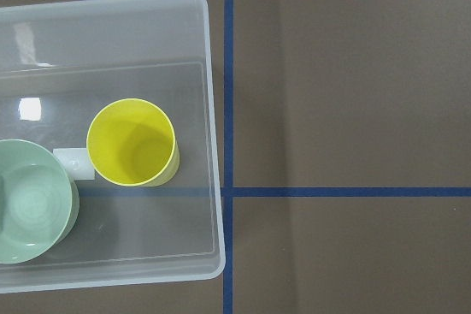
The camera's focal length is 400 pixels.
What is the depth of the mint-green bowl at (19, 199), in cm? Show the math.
True size ≈ 12.0 cm
Edges: (24, 140), (24, 262)
Size in pixels = 262 - 140 = 122 px
Distance from the camera = focal length × true size / size in pixels = 400 × 12.0 / 122 = 39.3 cm
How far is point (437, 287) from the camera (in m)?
0.415
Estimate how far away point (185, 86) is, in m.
0.434
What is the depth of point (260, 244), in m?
0.420
